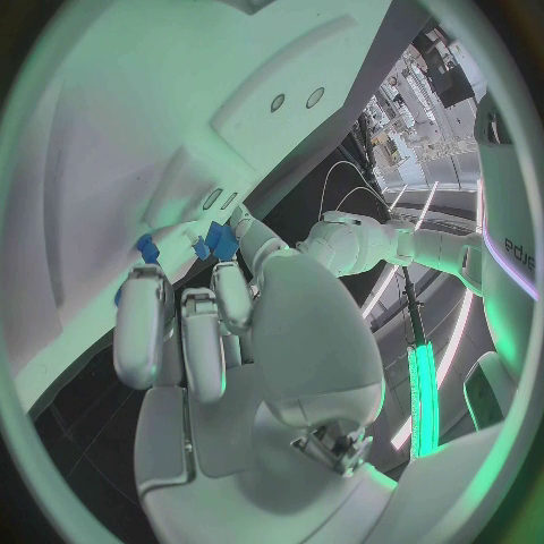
<question>What's the distance from my viewpoint to the point at (212,212)? (in millimetres) A rough figure will do.</question>
<answer>The z-distance from the camera to the point at (212,212) is 159 mm.</answer>
<question>Could you estimate how far the point at (235,103) is from the camera? (in millimetres) A rough figure will do.</question>
<answer>In camera coordinates, the point at (235,103) has a depth of 65 mm.</answer>
<question>Estimate the camera's range to the point at (164,235). (in millimetres) A rough figure will do.</question>
<answer>Seen from the camera, the point at (164,235) lies at a depth of 124 mm.</answer>
